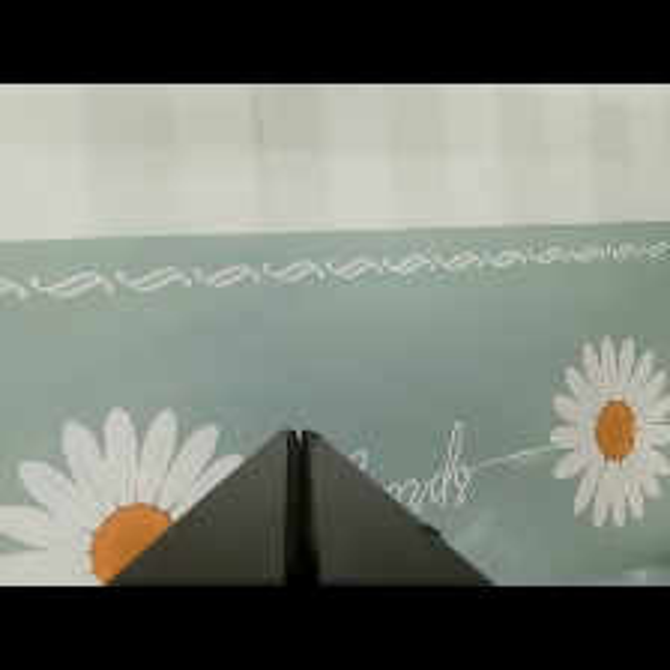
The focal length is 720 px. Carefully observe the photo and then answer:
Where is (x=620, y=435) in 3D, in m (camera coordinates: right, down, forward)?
(0.198, 0.057, 0.461)

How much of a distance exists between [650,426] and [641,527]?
0.219 ft

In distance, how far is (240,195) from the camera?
1.091 feet

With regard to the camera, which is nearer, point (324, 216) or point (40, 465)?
point (40, 465)

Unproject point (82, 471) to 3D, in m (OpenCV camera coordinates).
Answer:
(-0.094, 0.051, 0.295)

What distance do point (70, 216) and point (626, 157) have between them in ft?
1.174

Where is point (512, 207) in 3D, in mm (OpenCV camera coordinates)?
(117, -81, 418)

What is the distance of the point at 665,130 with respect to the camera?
489mm

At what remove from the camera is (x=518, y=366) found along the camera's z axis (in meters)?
0.417

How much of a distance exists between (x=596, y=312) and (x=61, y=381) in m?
0.325

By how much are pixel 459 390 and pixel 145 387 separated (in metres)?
0.175

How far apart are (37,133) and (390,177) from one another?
174 millimetres

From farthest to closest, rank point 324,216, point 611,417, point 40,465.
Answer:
point 611,417
point 324,216
point 40,465

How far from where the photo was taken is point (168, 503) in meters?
0.312

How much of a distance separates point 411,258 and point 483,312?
5.7 cm

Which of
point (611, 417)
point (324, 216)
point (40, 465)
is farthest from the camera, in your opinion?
point (611, 417)

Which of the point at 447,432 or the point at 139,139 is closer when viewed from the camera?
the point at 139,139

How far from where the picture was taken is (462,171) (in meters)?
0.399

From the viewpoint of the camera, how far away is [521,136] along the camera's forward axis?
16.63 inches

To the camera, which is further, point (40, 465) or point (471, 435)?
point (471, 435)

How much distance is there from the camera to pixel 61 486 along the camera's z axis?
29.1 cm

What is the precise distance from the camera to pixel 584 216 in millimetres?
448

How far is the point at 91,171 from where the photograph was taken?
0.299 meters
